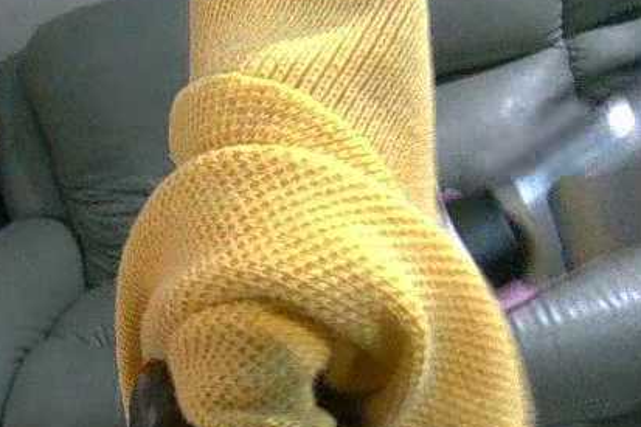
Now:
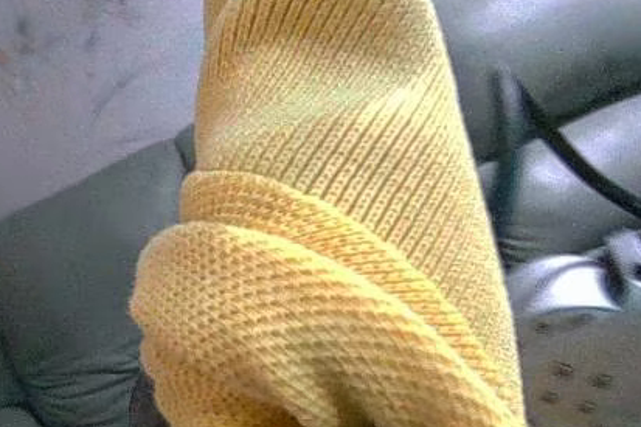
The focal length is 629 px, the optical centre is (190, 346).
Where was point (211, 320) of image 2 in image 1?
moved
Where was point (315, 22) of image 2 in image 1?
out of view
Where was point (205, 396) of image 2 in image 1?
moved
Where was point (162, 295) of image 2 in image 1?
moved
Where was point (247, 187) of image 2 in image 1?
moved
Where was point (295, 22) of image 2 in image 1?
out of view
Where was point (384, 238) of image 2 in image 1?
moved
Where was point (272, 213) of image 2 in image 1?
moved
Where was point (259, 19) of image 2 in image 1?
out of view
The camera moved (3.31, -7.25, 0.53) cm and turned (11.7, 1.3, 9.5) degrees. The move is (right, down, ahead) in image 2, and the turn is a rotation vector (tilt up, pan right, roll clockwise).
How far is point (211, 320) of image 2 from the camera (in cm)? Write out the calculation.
In image 1: it moved, so can't triangulate
Estimated depth ~ 6.0 cm
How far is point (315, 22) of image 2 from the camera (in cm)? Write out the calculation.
In image 1: out of view, so can't triangulate
Estimated depth ~ 8.5 cm
